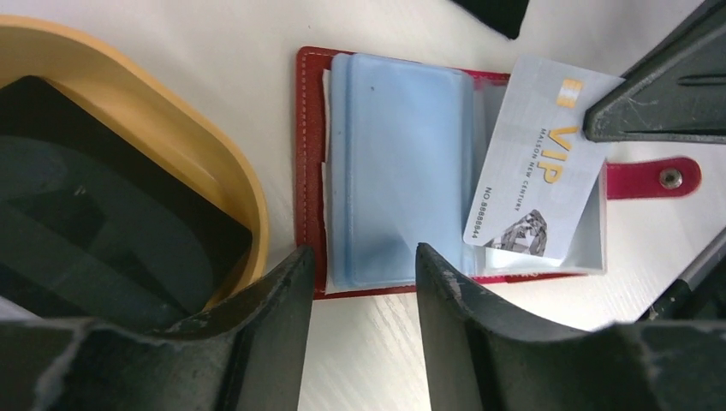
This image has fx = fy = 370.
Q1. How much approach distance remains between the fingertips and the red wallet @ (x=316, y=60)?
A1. 64 mm

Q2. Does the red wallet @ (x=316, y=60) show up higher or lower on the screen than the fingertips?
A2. higher

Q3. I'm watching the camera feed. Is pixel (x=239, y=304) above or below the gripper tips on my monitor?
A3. below

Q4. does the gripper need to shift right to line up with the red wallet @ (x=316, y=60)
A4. no

